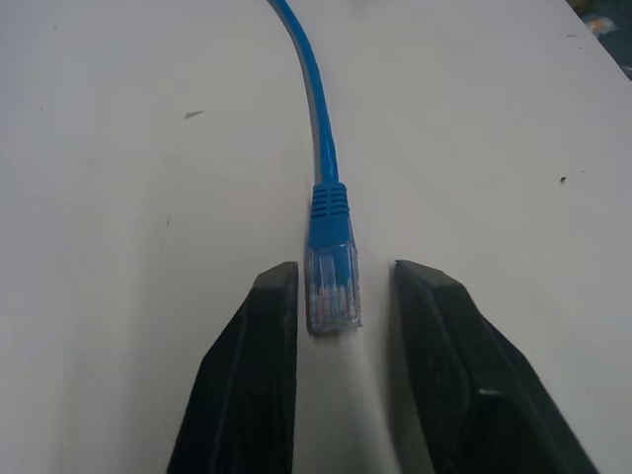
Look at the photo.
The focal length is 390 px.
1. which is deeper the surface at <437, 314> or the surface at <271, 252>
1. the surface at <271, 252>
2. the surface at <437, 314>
1
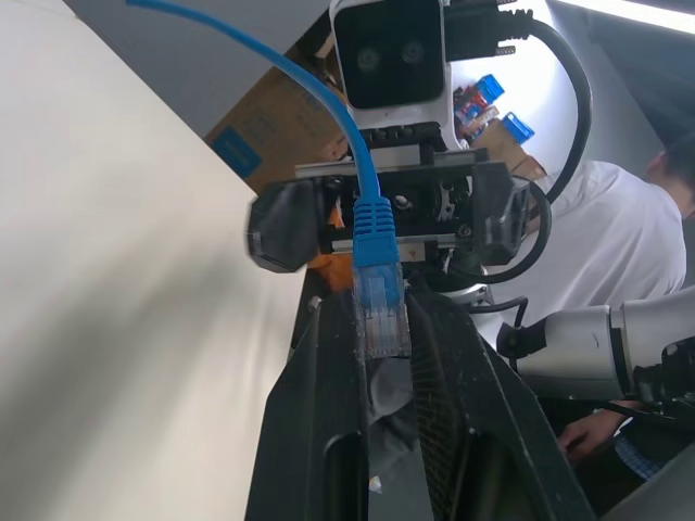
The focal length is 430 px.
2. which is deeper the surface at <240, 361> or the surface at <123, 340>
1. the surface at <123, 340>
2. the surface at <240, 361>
2
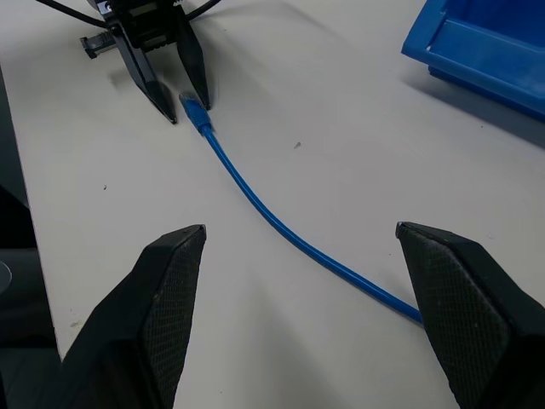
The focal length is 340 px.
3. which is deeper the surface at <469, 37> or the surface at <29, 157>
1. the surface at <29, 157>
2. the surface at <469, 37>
1
